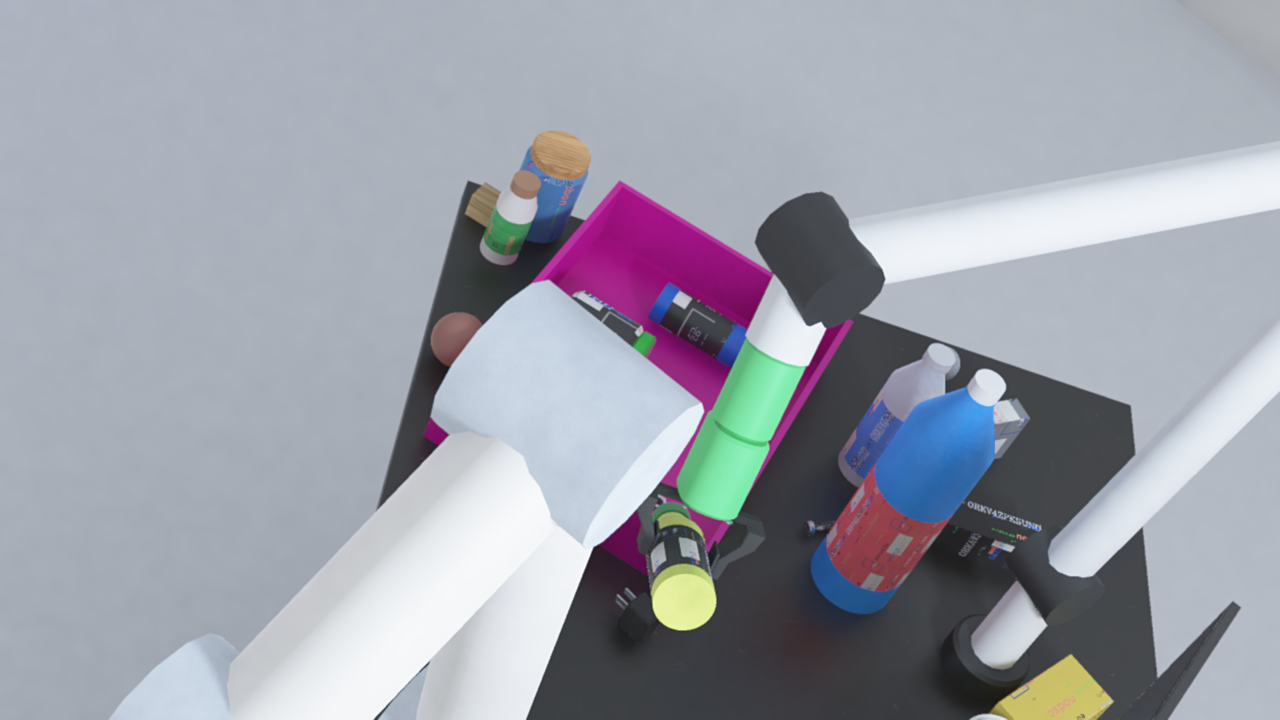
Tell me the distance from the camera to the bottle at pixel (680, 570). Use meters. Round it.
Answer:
1.3 metres.
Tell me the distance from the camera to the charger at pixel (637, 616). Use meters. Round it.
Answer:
1.8 metres.
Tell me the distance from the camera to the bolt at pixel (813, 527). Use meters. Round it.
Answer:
2.0 metres.
